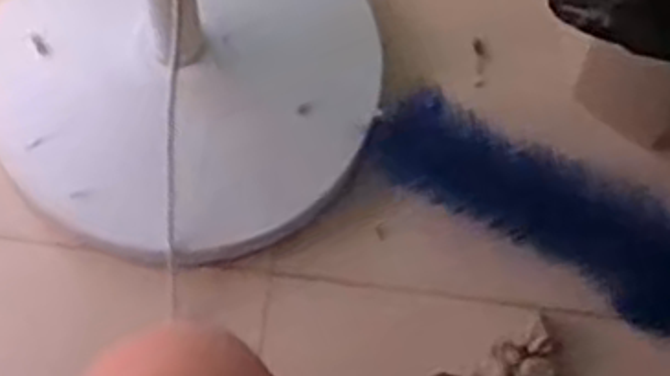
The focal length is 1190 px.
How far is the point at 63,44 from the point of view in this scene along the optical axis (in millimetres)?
1015

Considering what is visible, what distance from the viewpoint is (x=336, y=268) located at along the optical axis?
1.02 meters

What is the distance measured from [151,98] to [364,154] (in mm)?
187

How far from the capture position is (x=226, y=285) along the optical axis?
99.7 centimetres

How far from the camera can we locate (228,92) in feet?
3.29

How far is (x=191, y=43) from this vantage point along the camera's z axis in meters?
1.00

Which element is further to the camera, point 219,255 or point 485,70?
point 485,70

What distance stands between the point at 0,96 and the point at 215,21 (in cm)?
19.3

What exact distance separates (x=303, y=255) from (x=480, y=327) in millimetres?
159

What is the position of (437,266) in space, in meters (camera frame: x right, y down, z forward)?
(0.088, 0.068, 1.031)

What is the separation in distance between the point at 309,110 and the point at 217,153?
88mm

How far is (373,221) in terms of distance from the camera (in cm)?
102.2

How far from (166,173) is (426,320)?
24.8 cm

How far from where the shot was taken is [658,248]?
1028mm

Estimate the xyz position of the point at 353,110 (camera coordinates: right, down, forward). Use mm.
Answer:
(16, -66, 1028)

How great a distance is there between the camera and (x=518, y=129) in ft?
3.67

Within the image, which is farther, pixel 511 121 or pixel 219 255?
pixel 511 121

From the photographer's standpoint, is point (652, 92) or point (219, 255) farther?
point (652, 92)

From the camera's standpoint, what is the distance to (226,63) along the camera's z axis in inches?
39.62

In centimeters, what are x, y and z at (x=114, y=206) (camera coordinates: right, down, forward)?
(-18.2, 1.5, 98.1)

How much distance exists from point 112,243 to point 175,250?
2.04 inches
